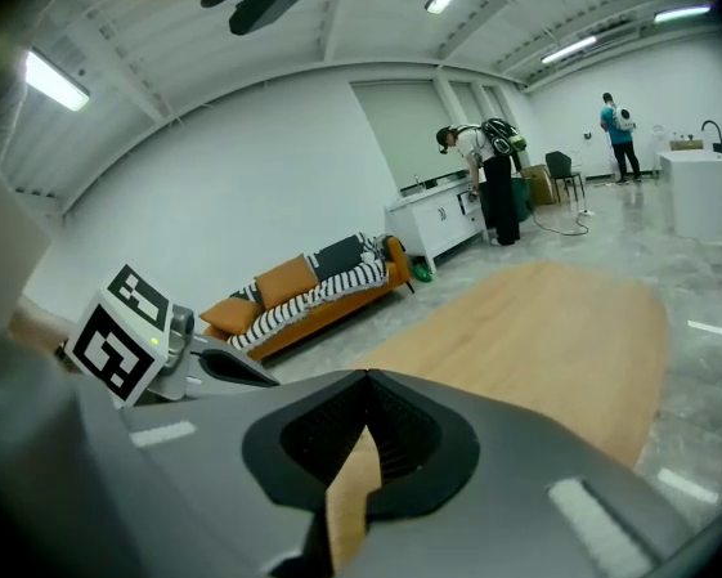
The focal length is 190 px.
**Question:** Point x=534, y=200 and point x=246, y=134: which of them is farther from the lens?
**Answer:** point x=534, y=200

**Question:** Now determine: point x=265, y=309 or point x=490, y=349, which is farther from the camera?
**Answer:** point x=265, y=309

**Question:** What is the Euclidean distance between point x=439, y=122 and point x=317, y=353?
**Answer:** ~3.33m

